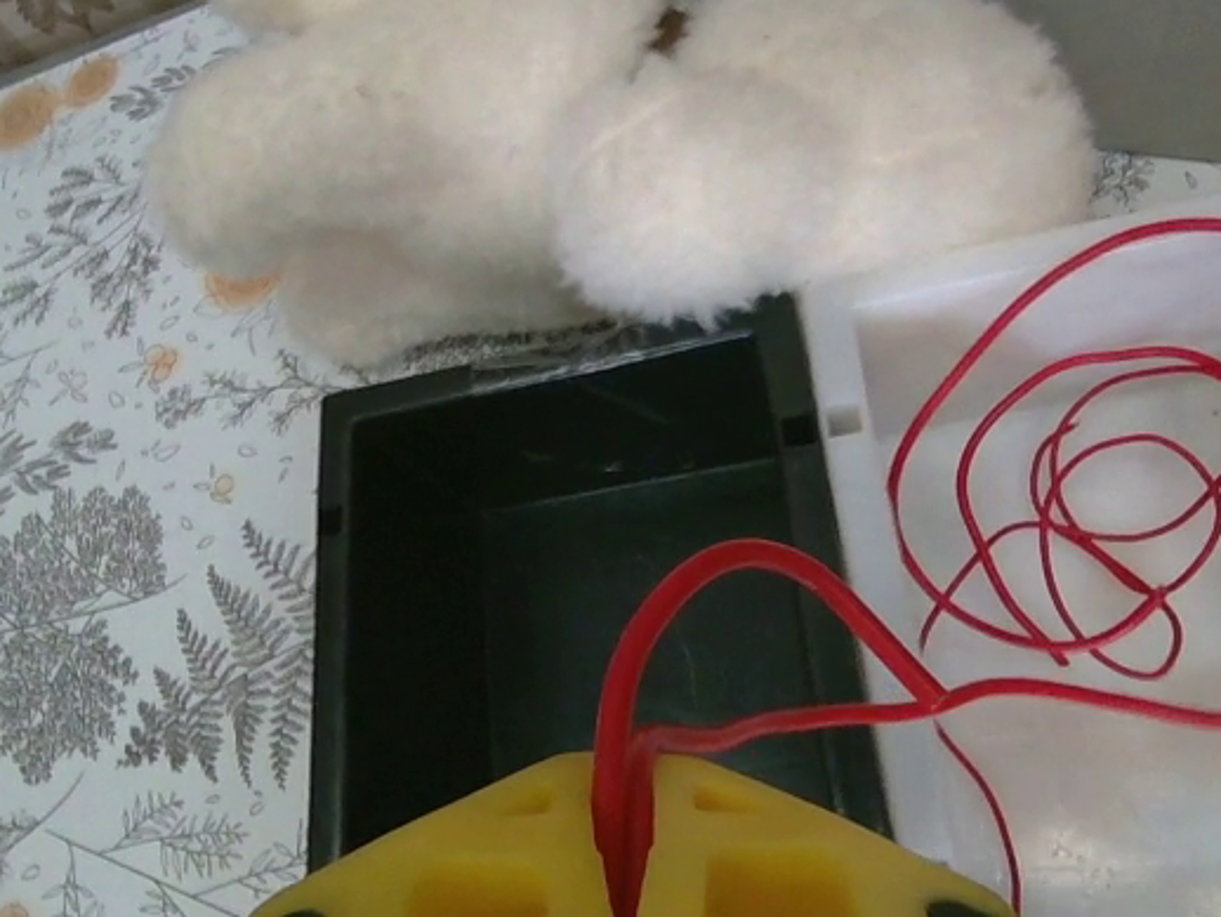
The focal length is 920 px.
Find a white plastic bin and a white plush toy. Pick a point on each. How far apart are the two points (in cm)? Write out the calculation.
White plastic bin: at (1184, 856), depth ≈ 21.3 cm
White plush toy: at (472, 133), depth ≈ 21.0 cm
Offset in the image plane ≈ 23.6 cm
Depth offset = 21.3 - 21.0 = 0.3 cm
Distance = √(offset in the image plane² + depth offset²) = √(23.6² + 0.3²) = 23.6 cm
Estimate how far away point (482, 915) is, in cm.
7.4
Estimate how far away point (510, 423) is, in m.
0.231
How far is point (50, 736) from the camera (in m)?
0.316
